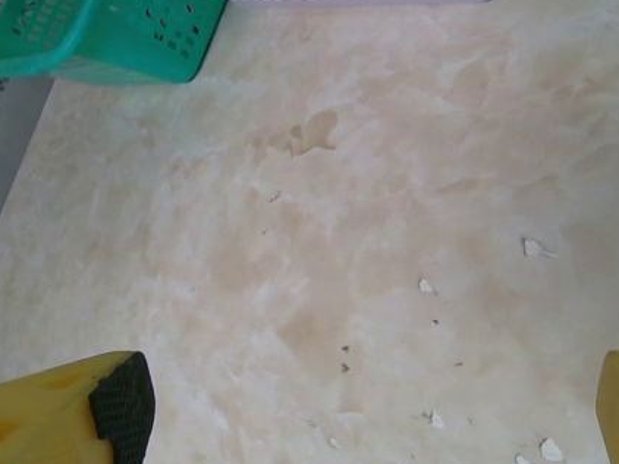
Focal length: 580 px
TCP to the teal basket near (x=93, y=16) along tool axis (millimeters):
303
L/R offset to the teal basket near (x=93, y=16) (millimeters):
left 178
